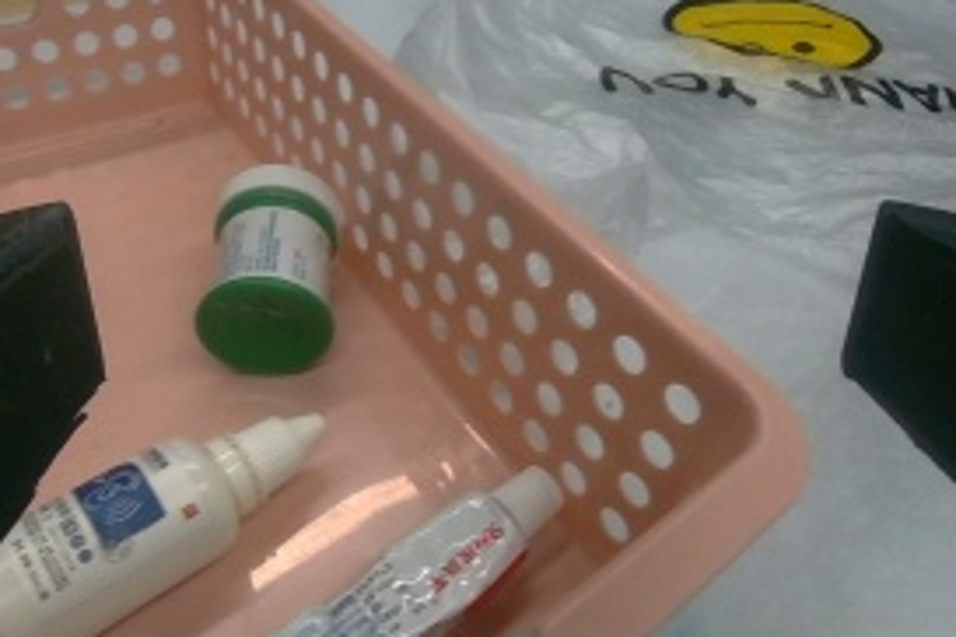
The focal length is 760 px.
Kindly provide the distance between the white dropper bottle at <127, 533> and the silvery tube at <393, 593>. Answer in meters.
Somewhere around 0.060 m.
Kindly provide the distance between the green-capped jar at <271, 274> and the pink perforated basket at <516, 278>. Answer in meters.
Somewhere around 0.070 m.
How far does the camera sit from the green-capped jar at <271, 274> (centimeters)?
21.1 cm.
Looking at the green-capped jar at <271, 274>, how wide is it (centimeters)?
Best guess: 3.1 cm.
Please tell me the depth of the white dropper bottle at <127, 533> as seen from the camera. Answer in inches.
The camera is 6.4 in from the white dropper bottle at <127, 533>.
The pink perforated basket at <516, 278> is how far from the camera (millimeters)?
186 mm from the camera.
